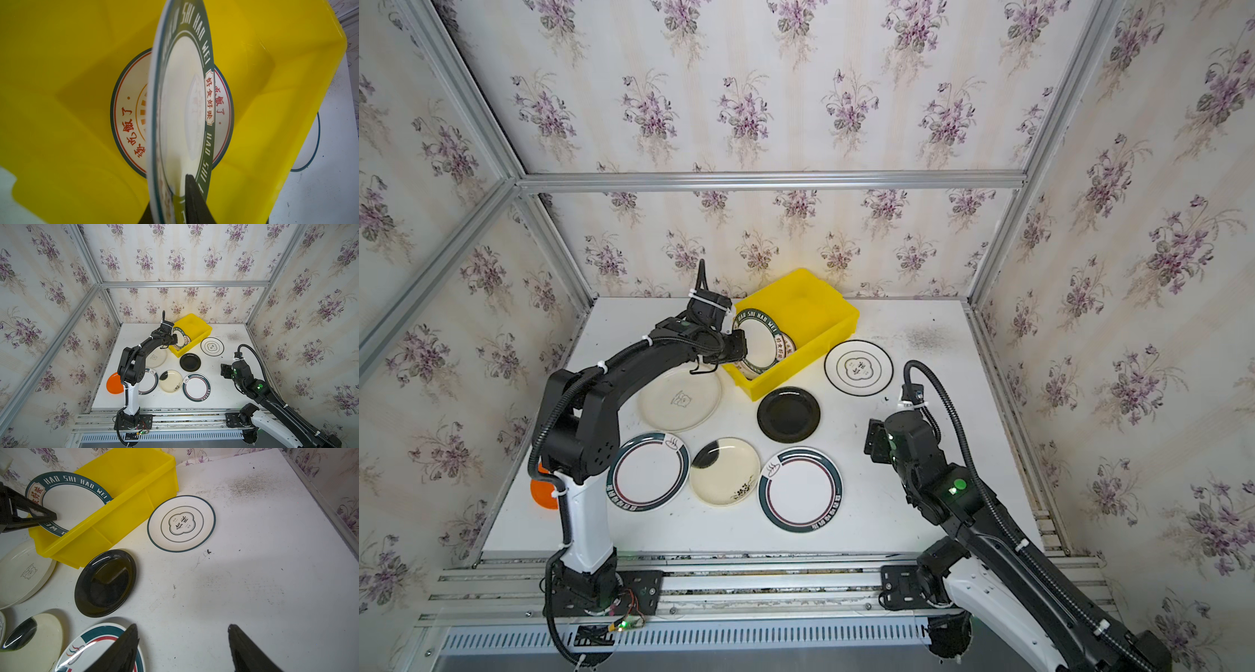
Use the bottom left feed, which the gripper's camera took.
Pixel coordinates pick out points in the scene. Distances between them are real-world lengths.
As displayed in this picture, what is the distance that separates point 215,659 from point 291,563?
0.226 meters

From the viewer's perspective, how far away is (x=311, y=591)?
0.227m

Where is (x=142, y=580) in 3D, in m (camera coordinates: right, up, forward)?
(-0.093, -0.046, 0.294)

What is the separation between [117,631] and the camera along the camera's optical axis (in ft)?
0.790

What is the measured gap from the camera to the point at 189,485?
16.30 inches

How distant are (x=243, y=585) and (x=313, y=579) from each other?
0.123m

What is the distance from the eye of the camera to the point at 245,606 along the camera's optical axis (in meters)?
0.234

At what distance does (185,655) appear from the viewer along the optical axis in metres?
0.217

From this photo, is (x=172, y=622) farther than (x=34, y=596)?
No

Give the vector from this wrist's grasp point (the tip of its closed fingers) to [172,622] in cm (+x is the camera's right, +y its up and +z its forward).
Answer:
(-1.8, -6.4, 14.9)

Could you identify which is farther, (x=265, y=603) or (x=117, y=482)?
(x=117, y=482)

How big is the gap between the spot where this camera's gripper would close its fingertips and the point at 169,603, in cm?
17.1

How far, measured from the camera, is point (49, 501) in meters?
0.291

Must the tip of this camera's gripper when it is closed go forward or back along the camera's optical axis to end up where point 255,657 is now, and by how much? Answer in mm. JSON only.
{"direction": "back", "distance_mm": 33}

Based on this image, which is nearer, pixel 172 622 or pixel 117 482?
pixel 172 622

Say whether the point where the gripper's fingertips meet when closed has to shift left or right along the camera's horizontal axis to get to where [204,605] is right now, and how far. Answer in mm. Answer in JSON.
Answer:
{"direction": "right", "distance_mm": 44}

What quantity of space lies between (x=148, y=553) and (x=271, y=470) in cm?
43.0

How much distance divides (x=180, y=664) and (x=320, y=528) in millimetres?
388

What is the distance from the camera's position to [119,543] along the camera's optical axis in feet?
1.171

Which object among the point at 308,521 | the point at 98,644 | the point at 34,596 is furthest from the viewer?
the point at 34,596

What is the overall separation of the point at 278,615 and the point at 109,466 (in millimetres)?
600

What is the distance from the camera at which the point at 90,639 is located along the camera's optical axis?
247 millimetres

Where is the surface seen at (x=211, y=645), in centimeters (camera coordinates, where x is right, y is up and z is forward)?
(5.1, -13.9, 21.7)

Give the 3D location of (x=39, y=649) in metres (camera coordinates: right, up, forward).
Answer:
(-0.301, -0.178, 0.265)

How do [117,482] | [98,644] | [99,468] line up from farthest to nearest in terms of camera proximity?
[117,482]
[99,468]
[98,644]

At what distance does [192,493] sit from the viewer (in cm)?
39.7

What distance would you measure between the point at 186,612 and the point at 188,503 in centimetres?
27.8
